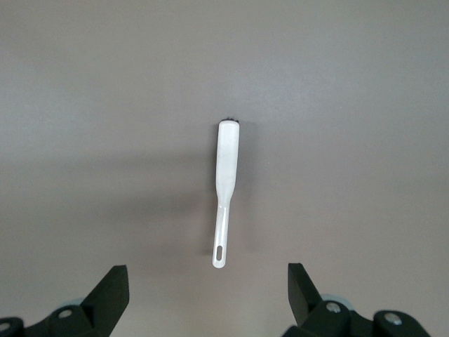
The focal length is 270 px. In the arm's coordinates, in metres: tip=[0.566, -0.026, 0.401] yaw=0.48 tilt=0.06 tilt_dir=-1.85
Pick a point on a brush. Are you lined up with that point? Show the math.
Brush: at (226, 184)
Where the gripper would land: (225, 172)
Error right in the picture ≈ 0.000 m
Error up in the picture ≈ -0.025 m
Picture right, in the arm's axes = (cos(yaw), sin(yaw)) = (cos(0.48), sin(0.48)) = (0.887, 0.462)
Picture up, in the arm's axes = (-sin(yaw), cos(yaw)) = (-0.462, 0.887)
Move = error right × picture right + error up × picture up = 0.000 × (0.887, 0.462) + (-0.025) × (-0.462, 0.887) = (0.012, -0.022) m
Target = tip + move = (0.566, -0.026) + (0.012, -0.022) = (0.578, -0.048) m
Length of the move = √(0.012² + (-0.022)²) = 0.025 m
Lined up (within 0.02 m)? 0.025 ≥ 0.02, so no
